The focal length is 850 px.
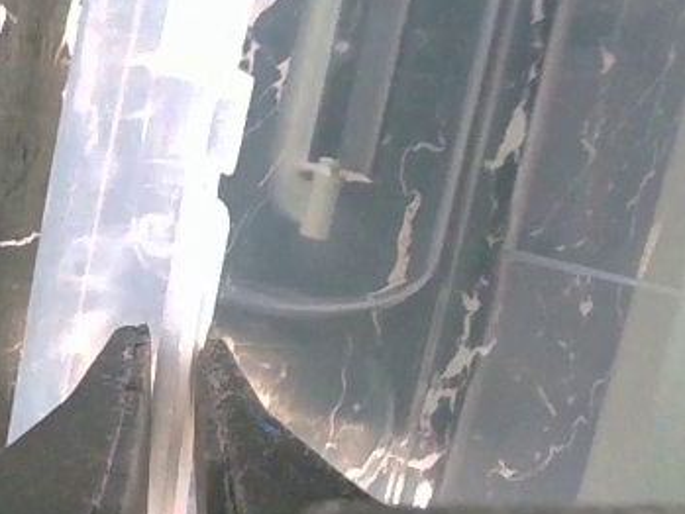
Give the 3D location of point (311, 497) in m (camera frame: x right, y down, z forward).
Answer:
(-0.003, 0.023, 0.080)

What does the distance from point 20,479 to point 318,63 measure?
0.888 feet

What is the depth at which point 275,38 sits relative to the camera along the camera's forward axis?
0.32m

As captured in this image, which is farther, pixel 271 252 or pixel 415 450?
pixel 415 450

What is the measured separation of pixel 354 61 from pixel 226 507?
0.917ft

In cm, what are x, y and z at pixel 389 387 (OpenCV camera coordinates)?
(1.8, 5.5, 36.6)

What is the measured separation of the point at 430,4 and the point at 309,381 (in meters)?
0.16

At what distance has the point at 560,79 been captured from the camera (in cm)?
37.7

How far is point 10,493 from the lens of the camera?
0.08 m

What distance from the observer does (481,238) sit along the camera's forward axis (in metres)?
0.37

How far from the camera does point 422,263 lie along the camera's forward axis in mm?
361

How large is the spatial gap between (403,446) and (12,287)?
177mm

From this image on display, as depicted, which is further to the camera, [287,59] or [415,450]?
[415,450]

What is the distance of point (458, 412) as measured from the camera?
38.0cm

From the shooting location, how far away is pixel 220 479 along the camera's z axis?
3.27 inches

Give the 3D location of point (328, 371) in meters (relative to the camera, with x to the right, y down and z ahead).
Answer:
(-0.007, 0.047, 0.354)

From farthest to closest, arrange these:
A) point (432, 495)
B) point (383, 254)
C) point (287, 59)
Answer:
point (432, 495), point (383, 254), point (287, 59)

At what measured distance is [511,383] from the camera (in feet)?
1.28

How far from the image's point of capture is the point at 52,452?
3.42 inches

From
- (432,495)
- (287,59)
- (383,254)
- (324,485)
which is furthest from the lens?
(432,495)

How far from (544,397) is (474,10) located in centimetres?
17.2

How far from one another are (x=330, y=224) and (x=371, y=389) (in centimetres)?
7.3

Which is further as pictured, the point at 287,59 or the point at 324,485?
the point at 287,59
